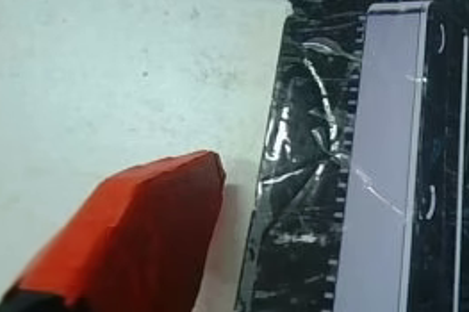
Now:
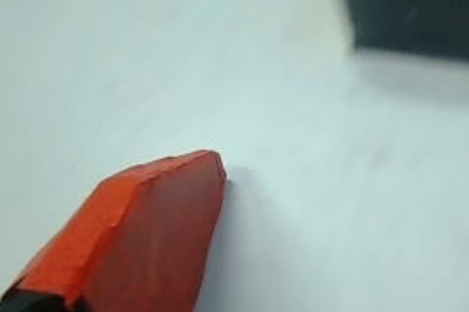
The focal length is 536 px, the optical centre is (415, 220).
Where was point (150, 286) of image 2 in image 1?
on the gripper
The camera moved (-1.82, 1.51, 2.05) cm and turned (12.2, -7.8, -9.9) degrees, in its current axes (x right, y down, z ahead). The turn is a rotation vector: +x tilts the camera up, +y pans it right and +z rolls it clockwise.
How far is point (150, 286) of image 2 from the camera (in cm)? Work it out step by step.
In image 1: it moves with the camera, so can't triangulate
Depth ≈ 9.4 cm
